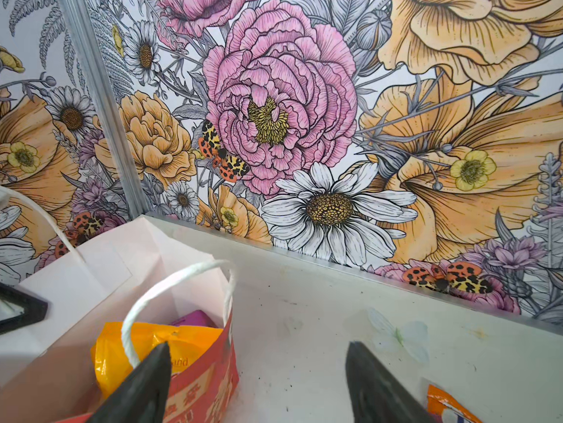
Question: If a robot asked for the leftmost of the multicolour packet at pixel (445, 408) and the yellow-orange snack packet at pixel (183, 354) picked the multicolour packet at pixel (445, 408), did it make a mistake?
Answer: yes

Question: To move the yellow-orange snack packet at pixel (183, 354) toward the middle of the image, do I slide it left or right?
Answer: right

